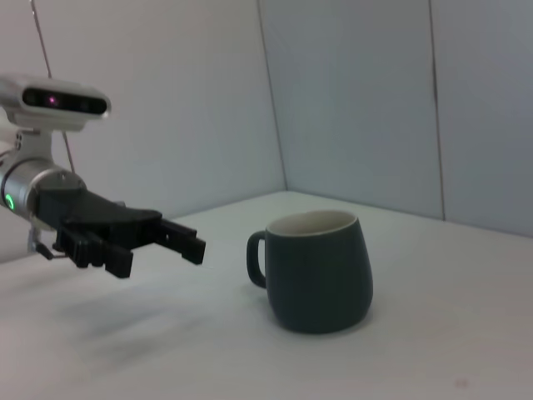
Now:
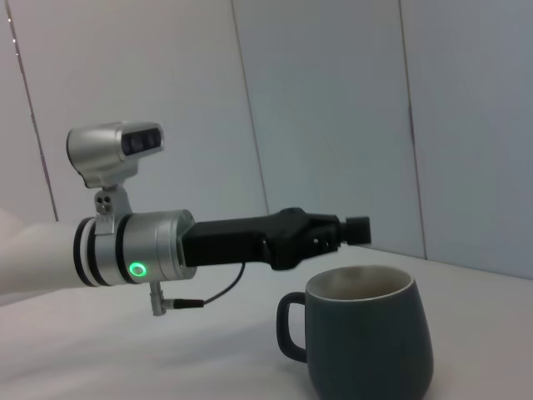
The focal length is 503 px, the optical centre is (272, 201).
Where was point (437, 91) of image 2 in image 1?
[462, 45]
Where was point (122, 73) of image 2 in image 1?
[137, 28]
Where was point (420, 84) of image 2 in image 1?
[445, 38]
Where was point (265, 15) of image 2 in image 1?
out of view
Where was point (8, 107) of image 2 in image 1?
[24, 63]
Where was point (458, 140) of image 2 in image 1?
[482, 97]
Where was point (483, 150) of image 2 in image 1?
[508, 108]
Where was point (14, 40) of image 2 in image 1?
out of view
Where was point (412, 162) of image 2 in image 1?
[433, 120]
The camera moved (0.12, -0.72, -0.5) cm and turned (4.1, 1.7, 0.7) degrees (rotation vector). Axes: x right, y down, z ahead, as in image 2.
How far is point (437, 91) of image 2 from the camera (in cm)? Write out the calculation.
Same point in image 1: (462, 45)
Lens distortion: small
Corrected for the turn = (462, 45) rotated by (-4.1, -1.7, -0.7) degrees = (440, 83)
Disparity in y = 83 - 91 = -8 px, too small to triangulate
Depth ≈ 60.8 cm
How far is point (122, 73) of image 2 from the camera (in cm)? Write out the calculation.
Same point in image 1: (137, 28)
Lens distortion: small
Corrected for the turn = (137, 28) rotated by (-4.1, -1.7, -0.7) degrees = (122, 68)
Disparity in y = 68 - 73 = -5 px, too small to triangulate
Depth ≈ 85.7 cm
